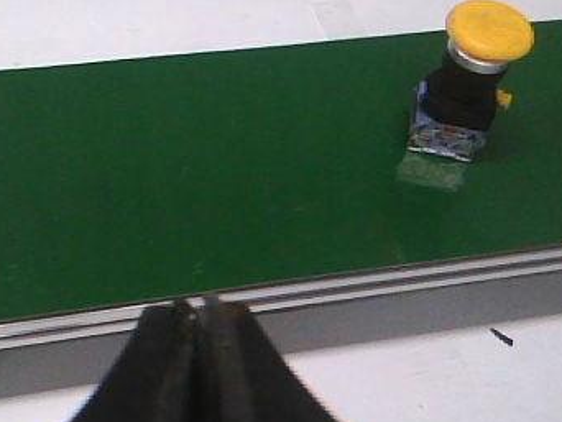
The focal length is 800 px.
Of the spot at (436, 20) and the spot at (331, 165), the camera is closer to the spot at (331, 165).
The straight-line distance between the spot at (276, 191) and the spot at (235, 394) is 29.7 cm.
The range from the camera to the spot at (235, 394) is 8.5 cm.
The spot at (378, 365) appears at a camera distance of 41.4 cm.
The spot at (516, 119) is at a depth of 42.9 cm.
